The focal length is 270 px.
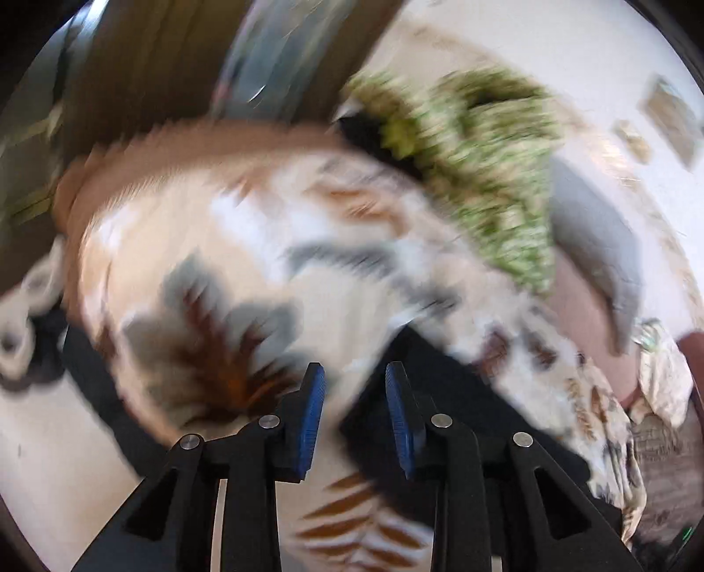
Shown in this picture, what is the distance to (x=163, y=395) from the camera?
141 mm

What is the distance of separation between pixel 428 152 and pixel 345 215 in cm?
35.8

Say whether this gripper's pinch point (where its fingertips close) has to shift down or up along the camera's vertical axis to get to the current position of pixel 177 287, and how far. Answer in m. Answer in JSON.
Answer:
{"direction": "up", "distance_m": 0.045}

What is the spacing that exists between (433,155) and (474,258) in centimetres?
24.0

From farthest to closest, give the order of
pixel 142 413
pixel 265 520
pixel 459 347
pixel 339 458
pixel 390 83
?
1. pixel 390 83
2. pixel 459 347
3. pixel 339 458
4. pixel 142 413
5. pixel 265 520

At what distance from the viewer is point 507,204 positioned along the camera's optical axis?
546mm

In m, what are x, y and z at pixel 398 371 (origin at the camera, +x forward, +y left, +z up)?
(0.110, -0.018, -0.030)

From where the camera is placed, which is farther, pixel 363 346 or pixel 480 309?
pixel 480 309

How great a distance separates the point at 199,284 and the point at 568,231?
2.873 feet

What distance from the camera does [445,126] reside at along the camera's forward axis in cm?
49.3

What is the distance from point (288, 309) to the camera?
223 millimetres

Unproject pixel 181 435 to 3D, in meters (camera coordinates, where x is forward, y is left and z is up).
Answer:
(0.132, 0.111, -0.087)

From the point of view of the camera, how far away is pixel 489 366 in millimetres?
316

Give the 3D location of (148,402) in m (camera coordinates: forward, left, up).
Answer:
(0.132, 0.138, -0.068)

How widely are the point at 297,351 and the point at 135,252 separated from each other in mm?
178

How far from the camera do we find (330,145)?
54.7cm

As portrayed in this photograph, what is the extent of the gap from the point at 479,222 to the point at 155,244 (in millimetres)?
637

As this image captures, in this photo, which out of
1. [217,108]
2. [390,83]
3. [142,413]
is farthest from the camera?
[217,108]

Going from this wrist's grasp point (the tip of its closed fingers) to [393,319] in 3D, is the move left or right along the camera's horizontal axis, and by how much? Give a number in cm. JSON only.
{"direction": "right", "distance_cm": 3.9}

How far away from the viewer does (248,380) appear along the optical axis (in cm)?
17.5

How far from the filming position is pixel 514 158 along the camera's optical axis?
0.456 m

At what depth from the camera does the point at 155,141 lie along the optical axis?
29.1 cm

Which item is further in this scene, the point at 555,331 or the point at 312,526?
the point at 555,331

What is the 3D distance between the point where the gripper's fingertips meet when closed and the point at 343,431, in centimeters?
8.2

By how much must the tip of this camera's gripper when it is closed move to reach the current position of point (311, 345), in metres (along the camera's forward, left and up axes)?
(0.082, 0.034, -0.001)

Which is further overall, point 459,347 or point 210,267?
point 459,347

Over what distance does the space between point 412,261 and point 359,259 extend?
100mm
